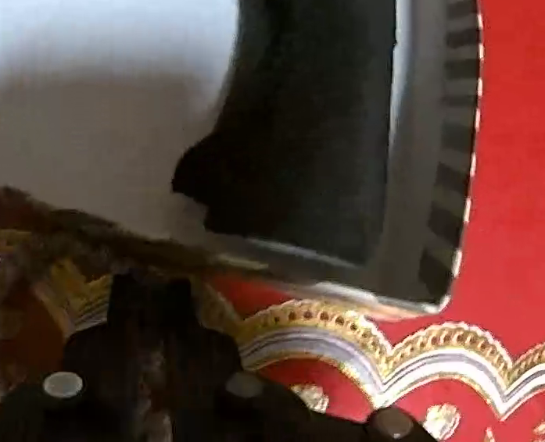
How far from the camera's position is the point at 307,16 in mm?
128

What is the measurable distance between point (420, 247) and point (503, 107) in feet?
0.269

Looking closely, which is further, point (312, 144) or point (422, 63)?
point (422, 63)

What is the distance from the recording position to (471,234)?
5.86 inches

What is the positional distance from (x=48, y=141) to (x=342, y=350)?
0.110 m

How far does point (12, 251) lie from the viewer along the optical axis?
0.128m

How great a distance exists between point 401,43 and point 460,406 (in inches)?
4.84

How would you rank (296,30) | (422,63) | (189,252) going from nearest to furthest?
(189,252)
(296,30)
(422,63)

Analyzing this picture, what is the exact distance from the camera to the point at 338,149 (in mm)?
117

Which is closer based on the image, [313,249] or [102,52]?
[313,249]

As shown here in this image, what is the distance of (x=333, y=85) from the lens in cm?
11.9

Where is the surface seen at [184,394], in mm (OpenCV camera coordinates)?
(-15, 33, 84)

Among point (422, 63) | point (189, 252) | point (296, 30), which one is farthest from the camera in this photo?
point (422, 63)

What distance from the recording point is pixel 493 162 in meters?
0.157

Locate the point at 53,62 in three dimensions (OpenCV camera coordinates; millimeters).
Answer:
(-73, -54, 145)

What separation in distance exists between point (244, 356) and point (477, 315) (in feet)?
0.245

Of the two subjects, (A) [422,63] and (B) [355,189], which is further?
(A) [422,63]

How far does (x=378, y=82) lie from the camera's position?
0.391 feet

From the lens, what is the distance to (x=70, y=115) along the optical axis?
14.1 centimetres

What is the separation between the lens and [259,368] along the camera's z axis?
130mm

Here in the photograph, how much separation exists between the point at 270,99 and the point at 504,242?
9.4 cm

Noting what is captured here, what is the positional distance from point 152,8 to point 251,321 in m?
0.112

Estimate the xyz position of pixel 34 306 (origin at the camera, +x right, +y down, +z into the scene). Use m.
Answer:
(-0.067, 0.026, 0.125)
